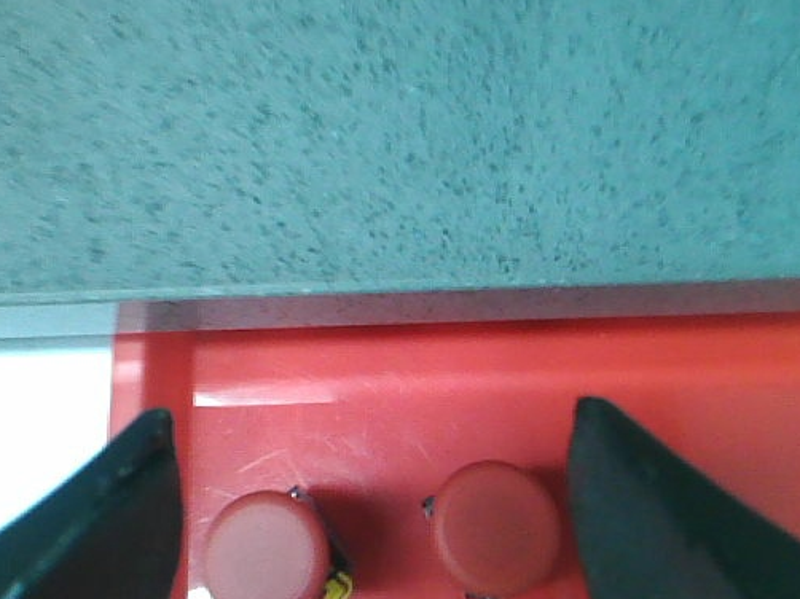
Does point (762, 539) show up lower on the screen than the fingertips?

Yes.

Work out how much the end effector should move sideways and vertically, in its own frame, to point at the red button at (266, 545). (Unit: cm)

left: 3.4, down: 9.3

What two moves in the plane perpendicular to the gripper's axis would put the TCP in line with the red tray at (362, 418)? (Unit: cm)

left: 0.7, down: 10.5

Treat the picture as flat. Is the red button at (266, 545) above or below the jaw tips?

Below.

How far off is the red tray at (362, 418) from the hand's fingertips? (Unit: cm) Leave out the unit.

20.5

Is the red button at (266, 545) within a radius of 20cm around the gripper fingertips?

Yes.

